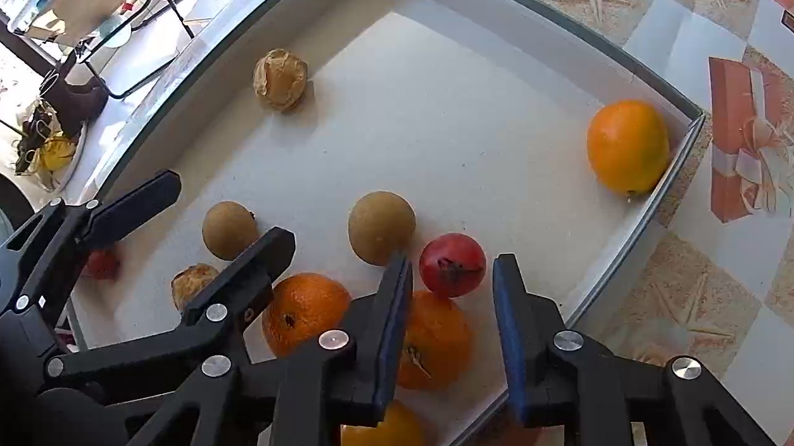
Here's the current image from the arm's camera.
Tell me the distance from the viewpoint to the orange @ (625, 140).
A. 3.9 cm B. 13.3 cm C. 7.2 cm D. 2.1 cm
B.
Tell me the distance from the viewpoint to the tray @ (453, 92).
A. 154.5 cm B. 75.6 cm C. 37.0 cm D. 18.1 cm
D.
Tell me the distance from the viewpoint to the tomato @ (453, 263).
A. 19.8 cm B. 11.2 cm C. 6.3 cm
B.
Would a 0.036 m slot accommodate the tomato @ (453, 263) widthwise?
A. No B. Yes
B.
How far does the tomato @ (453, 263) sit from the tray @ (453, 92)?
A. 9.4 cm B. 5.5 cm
A.
